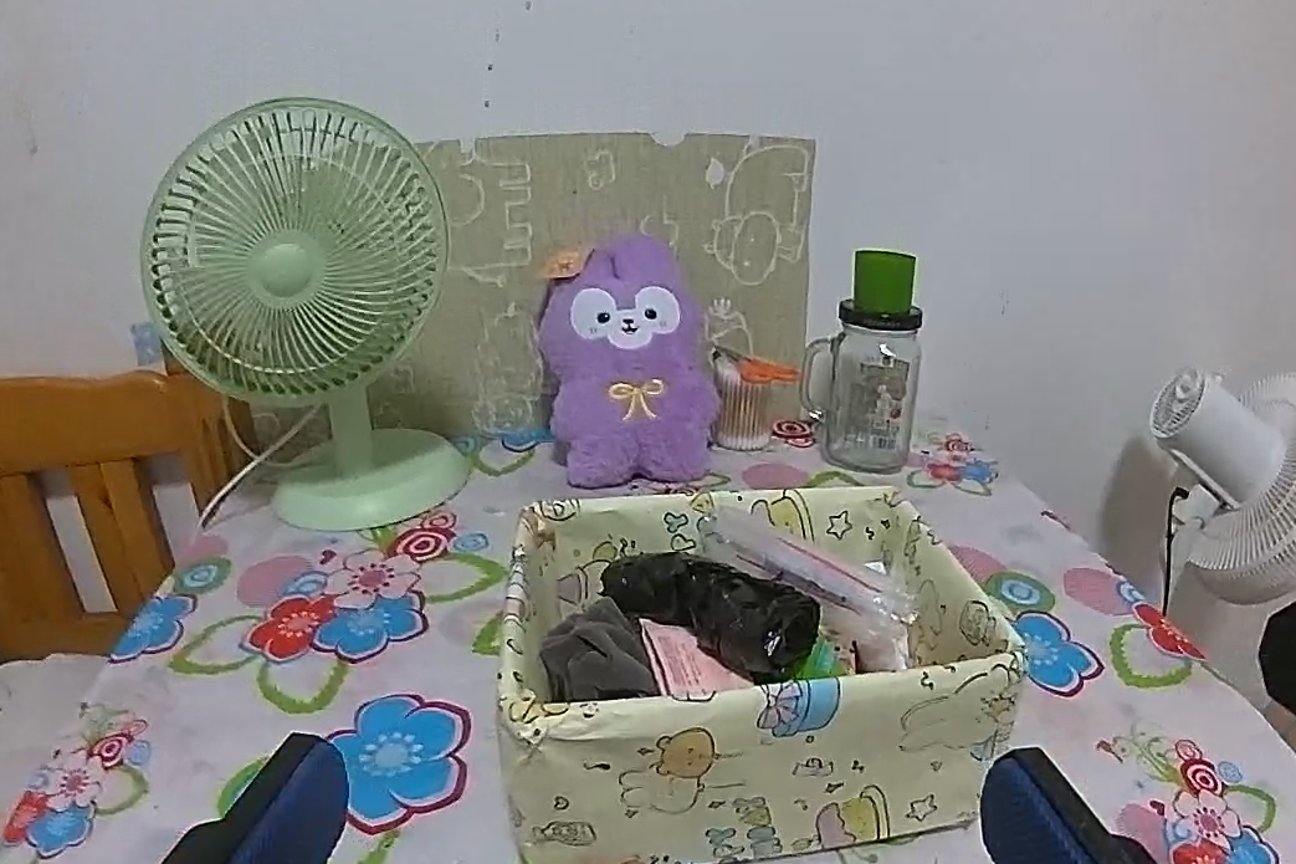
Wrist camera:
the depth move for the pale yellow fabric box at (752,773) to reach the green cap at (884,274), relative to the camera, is farther
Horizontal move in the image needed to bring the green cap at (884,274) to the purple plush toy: left.
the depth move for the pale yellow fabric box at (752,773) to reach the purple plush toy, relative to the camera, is farther
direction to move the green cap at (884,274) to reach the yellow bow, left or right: left
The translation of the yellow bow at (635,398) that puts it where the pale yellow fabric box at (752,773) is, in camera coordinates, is 5.2 cm right, 18.8 cm down and 34.0 cm back.
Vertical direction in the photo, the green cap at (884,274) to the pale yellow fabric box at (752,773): down.
